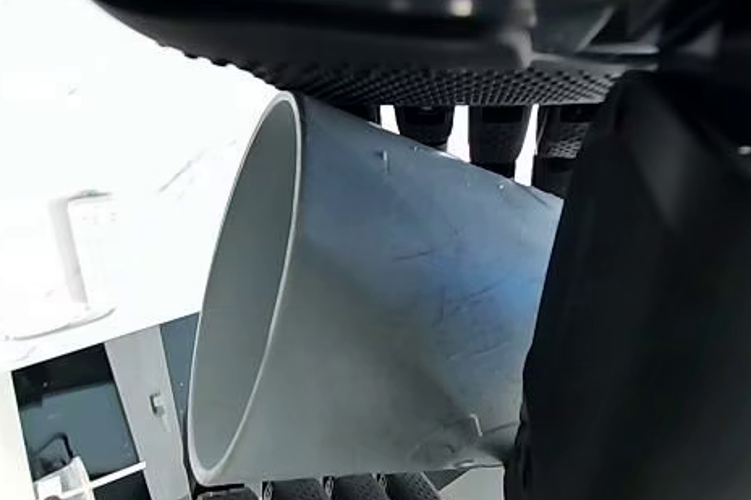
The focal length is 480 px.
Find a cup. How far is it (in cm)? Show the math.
Position in the image: (387, 311)
Opposite edges: (336, 474), (405, 138)
Size in pixels = sqrt((405 - 336)^2 + (474 - 138)^2) = 343 px
Real size ≈ 6.3 cm
Distance from the camera = focal length * real size / size in pixels = 480 * 6.3 / 343 = 8.8 cm
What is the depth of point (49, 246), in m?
0.789
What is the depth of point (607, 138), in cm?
5.8
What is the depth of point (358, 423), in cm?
8.4
